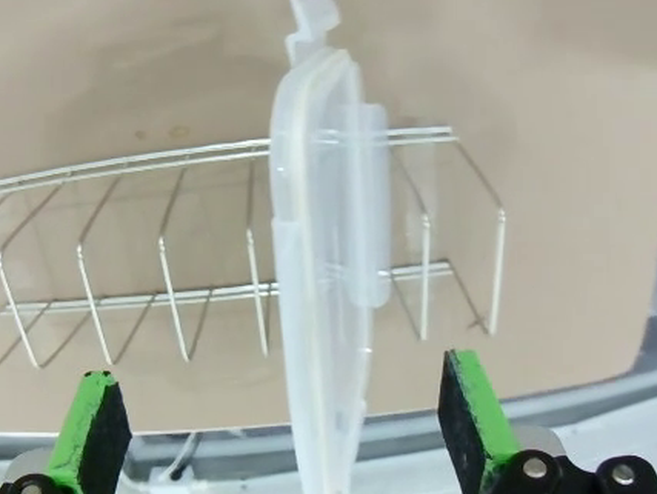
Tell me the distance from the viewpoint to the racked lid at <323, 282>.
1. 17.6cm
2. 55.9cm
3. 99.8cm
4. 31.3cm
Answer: 1
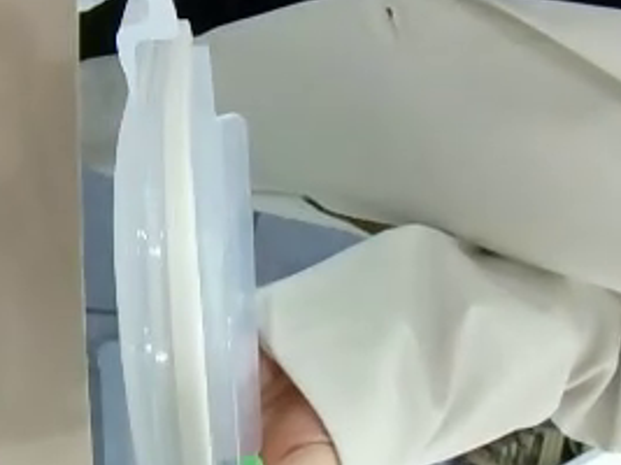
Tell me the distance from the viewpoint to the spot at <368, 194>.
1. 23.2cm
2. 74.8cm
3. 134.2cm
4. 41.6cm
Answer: 4
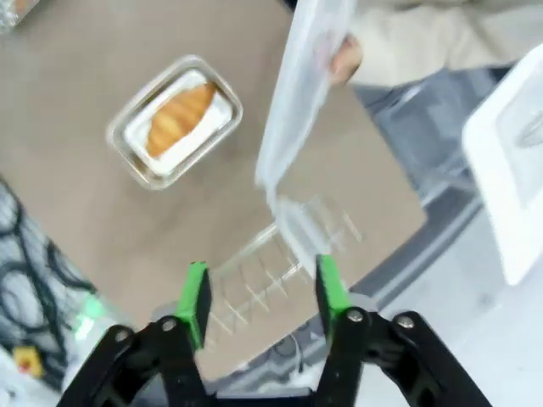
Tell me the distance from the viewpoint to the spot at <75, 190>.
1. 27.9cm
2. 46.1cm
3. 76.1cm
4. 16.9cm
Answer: 2
